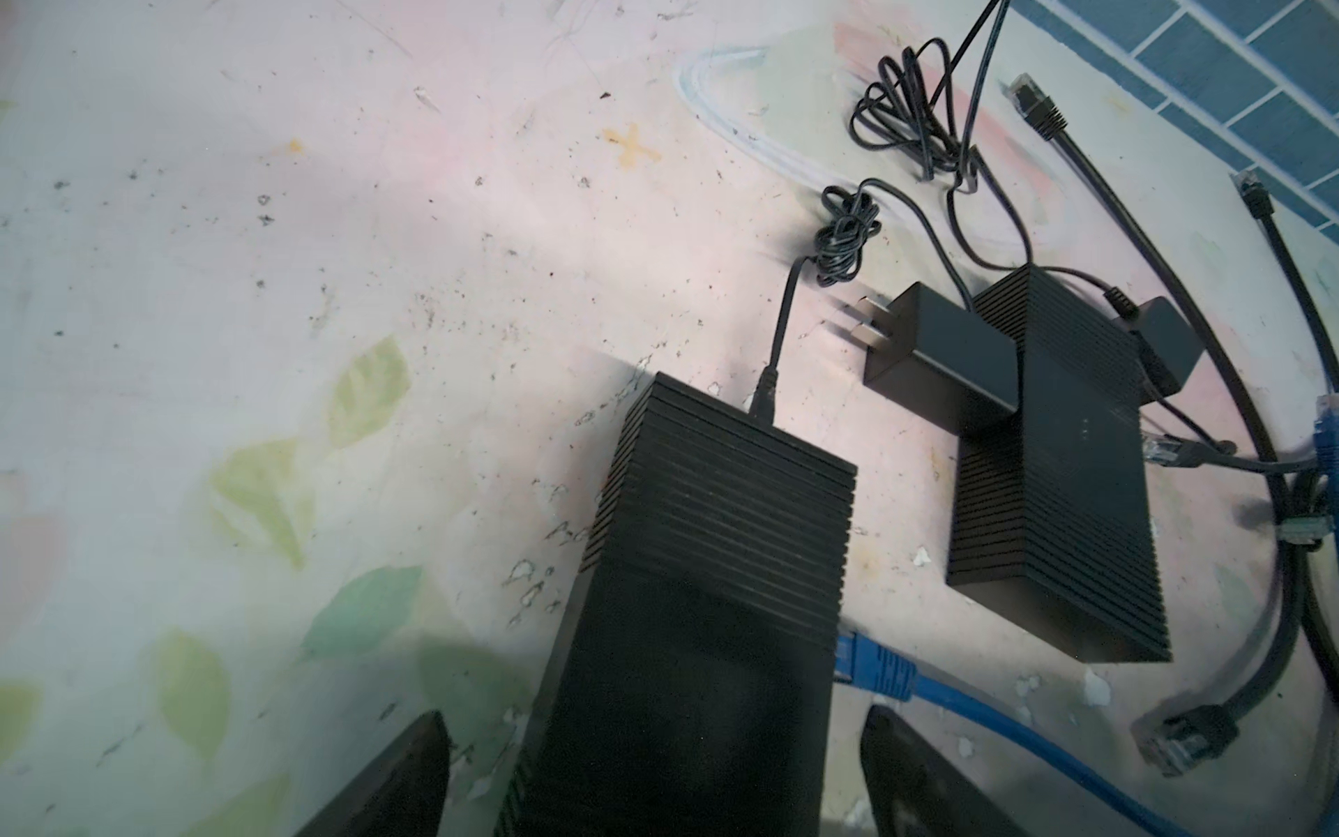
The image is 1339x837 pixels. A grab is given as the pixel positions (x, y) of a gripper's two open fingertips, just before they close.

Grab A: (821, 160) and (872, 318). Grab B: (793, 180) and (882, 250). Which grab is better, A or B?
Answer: B

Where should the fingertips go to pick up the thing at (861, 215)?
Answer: [[789, 204], [871, 267]]

